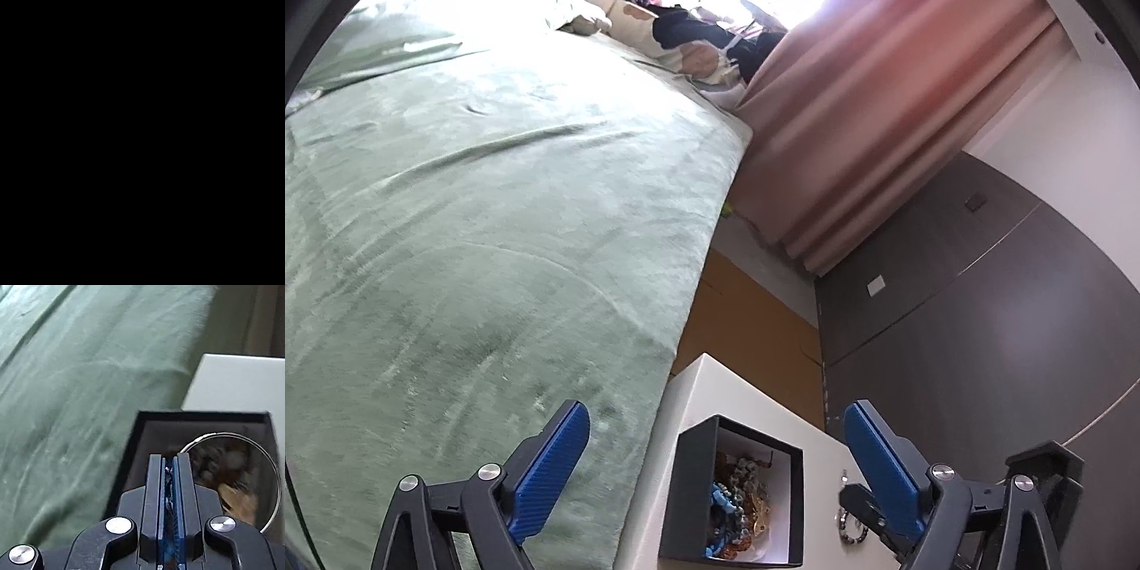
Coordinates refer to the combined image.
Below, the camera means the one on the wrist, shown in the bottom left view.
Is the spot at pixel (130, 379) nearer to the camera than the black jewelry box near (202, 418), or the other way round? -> The black jewelry box near (202, 418) is nearer the lens.
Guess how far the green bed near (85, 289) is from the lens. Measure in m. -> Estimated at 0.543 metres.
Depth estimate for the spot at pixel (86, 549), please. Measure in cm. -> Maybe 7.4 centimetres.
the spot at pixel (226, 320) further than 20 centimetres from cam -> Yes.
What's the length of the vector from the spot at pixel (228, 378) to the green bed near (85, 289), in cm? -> Looks like 38.3 centimetres.
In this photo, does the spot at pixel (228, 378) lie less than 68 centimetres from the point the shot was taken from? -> Yes.
